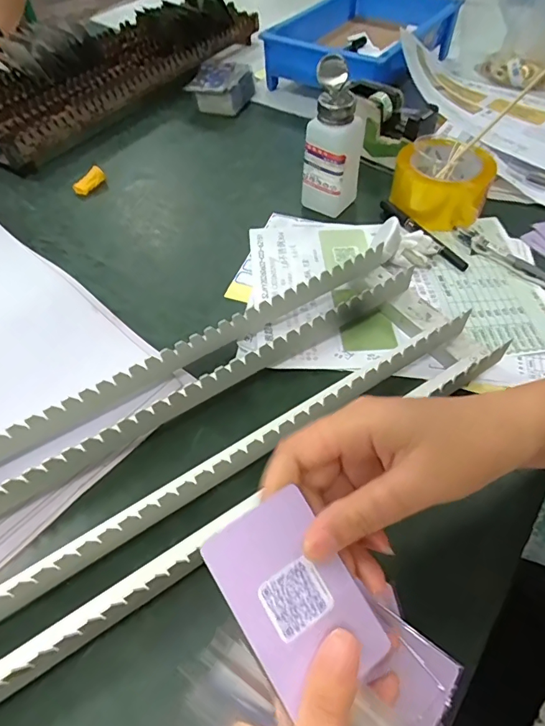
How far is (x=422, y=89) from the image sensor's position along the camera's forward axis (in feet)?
2.05

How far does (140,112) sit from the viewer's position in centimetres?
73.4

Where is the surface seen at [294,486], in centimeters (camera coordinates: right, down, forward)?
(1.1, 6.0, 22.2)

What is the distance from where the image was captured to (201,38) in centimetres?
75.9

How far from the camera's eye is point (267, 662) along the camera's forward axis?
0.19m

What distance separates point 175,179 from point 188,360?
335 mm

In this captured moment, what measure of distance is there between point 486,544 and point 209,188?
0.51 meters

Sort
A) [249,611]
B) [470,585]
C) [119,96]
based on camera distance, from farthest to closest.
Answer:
1. [119,96]
2. [470,585]
3. [249,611]

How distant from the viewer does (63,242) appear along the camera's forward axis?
0.54 metres

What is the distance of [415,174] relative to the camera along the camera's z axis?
500 millimetres

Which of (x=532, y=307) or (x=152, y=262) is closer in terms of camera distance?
(x=532, y=307)

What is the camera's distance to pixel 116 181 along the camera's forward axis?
2.008 ft

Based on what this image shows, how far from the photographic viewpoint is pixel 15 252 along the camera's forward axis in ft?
1.53

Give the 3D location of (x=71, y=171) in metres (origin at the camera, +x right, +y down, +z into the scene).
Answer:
(-0.277, -0.265, 0.633)

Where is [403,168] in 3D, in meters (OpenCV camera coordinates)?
(0.147, -0.219, 0.516)

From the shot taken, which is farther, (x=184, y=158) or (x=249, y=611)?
(x=184, y=158)

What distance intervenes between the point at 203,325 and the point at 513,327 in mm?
301

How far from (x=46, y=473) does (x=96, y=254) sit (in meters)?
0.29

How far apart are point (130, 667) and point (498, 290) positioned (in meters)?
0.46

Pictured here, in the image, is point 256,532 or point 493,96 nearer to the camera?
point 256,532

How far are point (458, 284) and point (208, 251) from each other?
277 millimetres

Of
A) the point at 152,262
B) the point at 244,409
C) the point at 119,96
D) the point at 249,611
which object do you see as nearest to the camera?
the point at 249,611

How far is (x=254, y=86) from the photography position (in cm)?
74.6
